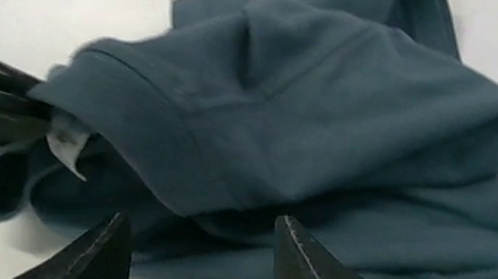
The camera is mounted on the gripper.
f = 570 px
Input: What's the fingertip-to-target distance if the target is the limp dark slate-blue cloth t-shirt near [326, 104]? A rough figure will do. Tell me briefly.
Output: My estimate: 4 inches.
